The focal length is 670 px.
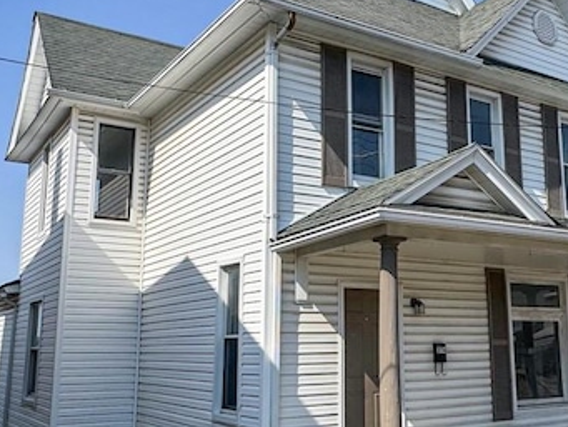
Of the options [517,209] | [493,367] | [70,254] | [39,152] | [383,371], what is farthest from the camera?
[39,152]

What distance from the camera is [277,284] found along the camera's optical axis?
8.04m

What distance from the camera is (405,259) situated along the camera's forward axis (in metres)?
9.05

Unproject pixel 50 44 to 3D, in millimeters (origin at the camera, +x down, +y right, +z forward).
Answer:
(-3163, -4315, 13137)

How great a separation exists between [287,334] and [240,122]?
291 centimetres

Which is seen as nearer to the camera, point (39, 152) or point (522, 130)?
point (522, 130)

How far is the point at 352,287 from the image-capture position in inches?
336

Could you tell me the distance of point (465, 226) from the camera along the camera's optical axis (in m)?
6.93

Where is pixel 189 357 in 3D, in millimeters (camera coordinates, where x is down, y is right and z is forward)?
(2045, -1325, 9721)

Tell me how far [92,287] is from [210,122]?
3.48 meters

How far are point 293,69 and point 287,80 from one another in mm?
208

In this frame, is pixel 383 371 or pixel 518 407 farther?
pixel 518 407

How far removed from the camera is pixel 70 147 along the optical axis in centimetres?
1154

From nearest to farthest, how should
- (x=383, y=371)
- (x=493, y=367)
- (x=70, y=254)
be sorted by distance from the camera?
(x=383, y=371) → (x=493, y=367) → (x=70, y=254)

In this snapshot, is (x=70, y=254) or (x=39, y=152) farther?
(x=39, y=152)

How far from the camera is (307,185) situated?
857cm

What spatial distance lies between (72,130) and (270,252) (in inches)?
203

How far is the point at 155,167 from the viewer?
1176 centimetres

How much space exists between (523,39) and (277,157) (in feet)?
17.9

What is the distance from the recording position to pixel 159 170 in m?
11.6

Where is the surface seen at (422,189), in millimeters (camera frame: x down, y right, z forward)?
(-258, 1473, 7008)

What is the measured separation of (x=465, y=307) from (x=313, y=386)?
2.74 m

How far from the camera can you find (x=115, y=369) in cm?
1122
